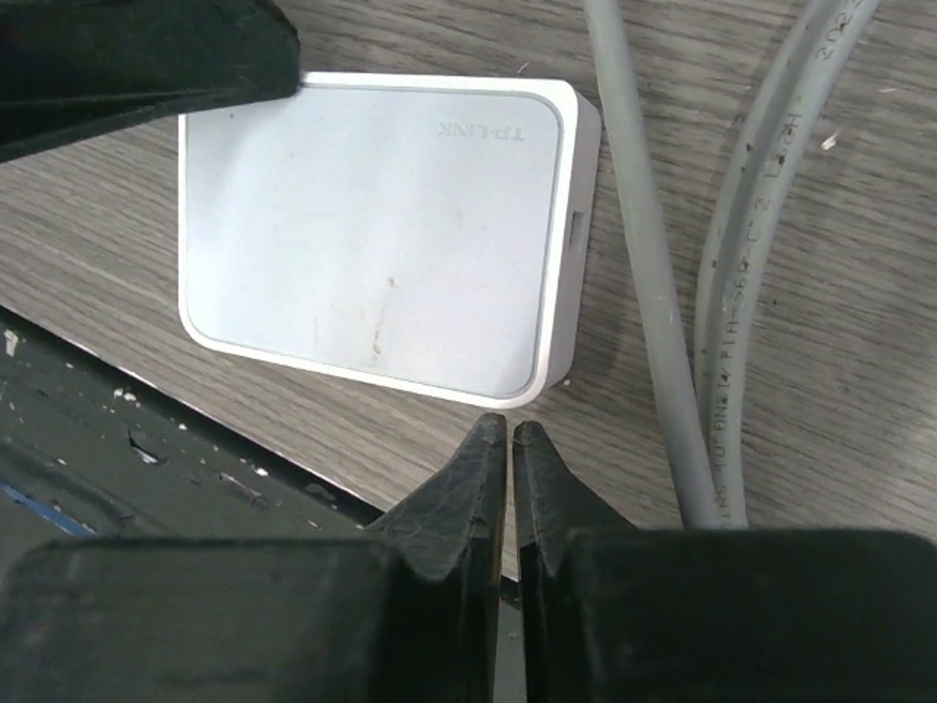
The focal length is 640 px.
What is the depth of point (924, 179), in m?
0.125
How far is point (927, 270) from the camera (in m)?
0.128
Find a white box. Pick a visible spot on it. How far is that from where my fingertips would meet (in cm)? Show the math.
Where the fingertips would meet: pixel (508, 436), depth: about 14.9 cm
White box: pixel (388, 191), depth: about 14.0 cm
Ahead = object depth - fingertip depth = 14.0 - 14.9 = -0.9 cm
Right of the fingertips: about -2.6 cm
Down from the fingertips: about -5.5 cm
Straight-line distance = sqrt(ahead^2 + right^2 + down^2) = sqrt((-0.9)^2 + (-2.6)^2 + (-5.5)^2) = 6.1 cm
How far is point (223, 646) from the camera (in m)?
0.031
